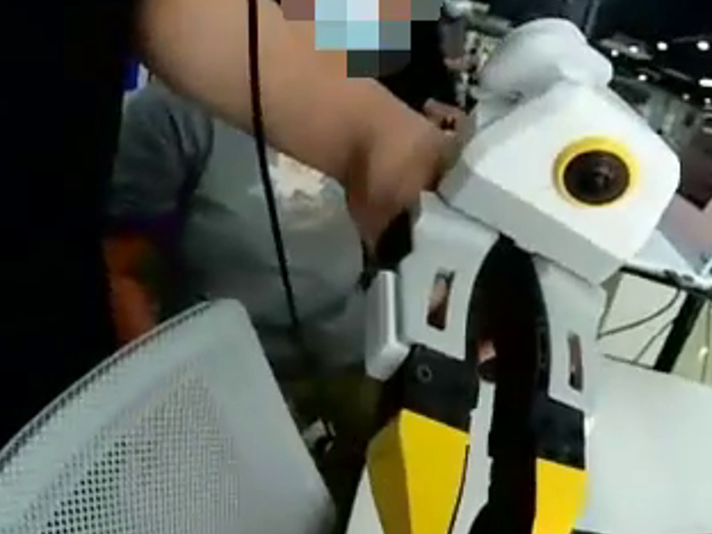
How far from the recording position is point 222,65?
0.877ft

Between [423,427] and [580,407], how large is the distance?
6.2 cm

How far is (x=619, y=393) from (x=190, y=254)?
0.573 meters

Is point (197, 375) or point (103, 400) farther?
point (197, 375)

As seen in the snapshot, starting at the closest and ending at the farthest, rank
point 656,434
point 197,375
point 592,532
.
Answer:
point 197,375 < point 592,532 < point 656,434

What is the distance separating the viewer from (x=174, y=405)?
247 millimetres

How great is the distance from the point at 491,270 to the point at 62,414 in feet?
0.669

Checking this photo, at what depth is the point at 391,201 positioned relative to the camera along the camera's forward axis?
8.78 inches

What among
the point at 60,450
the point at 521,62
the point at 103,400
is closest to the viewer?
the point at 521,62

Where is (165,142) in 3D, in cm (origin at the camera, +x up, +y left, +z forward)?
(16.5, 24.0, 56.4)

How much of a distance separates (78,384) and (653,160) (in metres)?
0.266

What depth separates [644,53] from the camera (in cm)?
422.6

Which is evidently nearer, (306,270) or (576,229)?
(576,229)

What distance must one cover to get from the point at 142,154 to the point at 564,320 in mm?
550

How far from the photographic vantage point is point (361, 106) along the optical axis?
0.854 feet

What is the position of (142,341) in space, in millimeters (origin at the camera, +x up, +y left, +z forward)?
(-34, 118, 247)

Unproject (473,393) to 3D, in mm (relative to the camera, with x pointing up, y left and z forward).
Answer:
(-36, -34, 134)

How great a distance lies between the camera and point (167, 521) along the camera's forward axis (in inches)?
8.64

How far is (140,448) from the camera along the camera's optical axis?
0.223 meters

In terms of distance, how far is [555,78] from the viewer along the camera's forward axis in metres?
0.153

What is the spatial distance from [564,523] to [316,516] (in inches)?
9.88

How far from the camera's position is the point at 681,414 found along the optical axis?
0.462 metres

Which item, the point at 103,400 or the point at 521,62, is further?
the point at 103,400
